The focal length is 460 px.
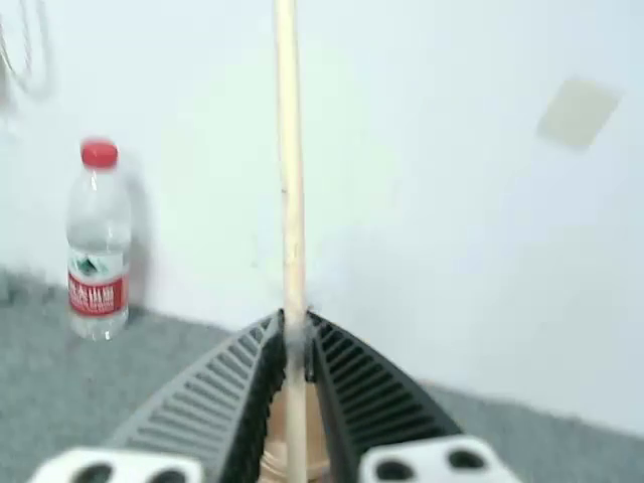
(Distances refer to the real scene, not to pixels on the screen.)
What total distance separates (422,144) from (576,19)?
0.17 metres

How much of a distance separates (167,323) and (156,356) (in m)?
0.05

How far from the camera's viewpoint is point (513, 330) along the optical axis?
23.12 inches

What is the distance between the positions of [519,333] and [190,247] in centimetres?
43.6

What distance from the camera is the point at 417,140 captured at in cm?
47.5

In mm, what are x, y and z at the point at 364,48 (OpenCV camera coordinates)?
(51, -178, 438)

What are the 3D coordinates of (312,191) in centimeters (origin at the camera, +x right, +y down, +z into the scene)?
(0.1, -5.0, 52.2)

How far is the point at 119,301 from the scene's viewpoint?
0.55 metres

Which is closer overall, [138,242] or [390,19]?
[390,19]

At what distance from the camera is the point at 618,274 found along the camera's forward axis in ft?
1.73

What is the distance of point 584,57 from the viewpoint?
41.8cm

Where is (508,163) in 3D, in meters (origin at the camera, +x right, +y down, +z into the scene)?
(0.204, -0.074, 0.476)

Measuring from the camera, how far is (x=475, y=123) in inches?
18.09

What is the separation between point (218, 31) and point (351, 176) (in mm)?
199

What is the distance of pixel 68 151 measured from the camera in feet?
1.77

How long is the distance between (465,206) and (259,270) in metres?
0.26

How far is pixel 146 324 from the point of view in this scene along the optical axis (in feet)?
1.88

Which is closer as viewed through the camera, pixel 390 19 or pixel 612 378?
pixel 390 19

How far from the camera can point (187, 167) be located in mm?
529

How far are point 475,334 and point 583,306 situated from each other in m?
0.13
